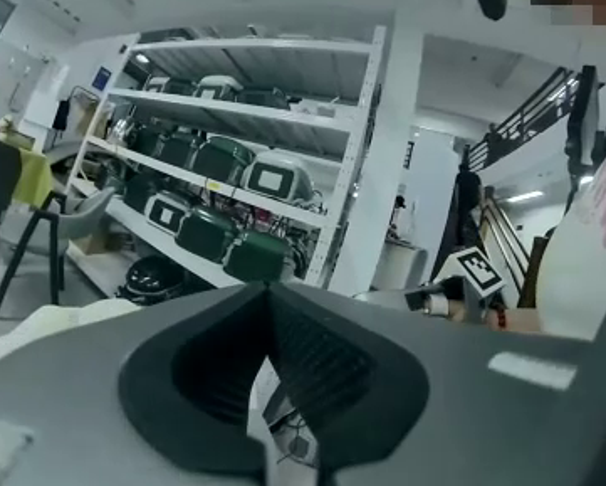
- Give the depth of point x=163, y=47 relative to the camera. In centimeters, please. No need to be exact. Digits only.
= 129
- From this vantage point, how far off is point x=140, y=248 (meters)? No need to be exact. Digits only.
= 2.03
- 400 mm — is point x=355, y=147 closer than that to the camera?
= no
